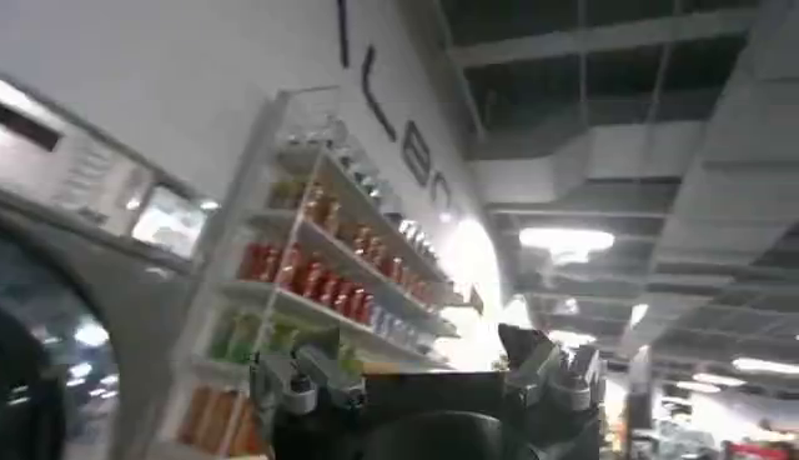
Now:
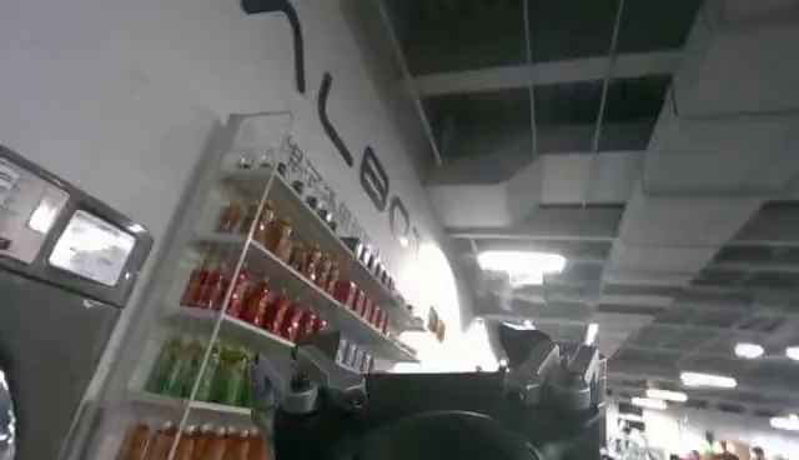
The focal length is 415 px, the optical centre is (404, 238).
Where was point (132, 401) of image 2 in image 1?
[197, 366]
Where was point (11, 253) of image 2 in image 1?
[104, 227]
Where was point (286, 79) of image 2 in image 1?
[331, 54]
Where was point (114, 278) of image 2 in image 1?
[187, 250]
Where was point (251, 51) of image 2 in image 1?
[297, 27]
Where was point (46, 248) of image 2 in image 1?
[131, 222]
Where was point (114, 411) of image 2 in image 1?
[181, 374]
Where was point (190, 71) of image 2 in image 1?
[240, 49]
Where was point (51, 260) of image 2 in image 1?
[135, 233]
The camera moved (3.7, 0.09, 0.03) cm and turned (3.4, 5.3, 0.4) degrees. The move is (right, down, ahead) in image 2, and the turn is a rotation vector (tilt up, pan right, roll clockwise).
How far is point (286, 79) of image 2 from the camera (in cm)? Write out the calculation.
Match in image 1: (331, 54)
Lens distortion: small
With the camera's turn undone = (331, 54) rotated by (-3.4, -5.3, -0.4) degrees = (292, 80)
Parallax in x = 292 − 286 = 6 px, too small to triangulate
Depth ≈ 258.5 cm
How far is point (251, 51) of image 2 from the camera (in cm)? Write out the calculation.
Match in image 1: (297, 27)
Lens distortion: small
With the camera's turn undone = (297, 27) rotated by (-3.4, -5.3, -0.4) degrees = (257, 53)
Parallax in x = 257 − 251 = 6 px, too small to triangulate
Depth ≈ 228.1 cm
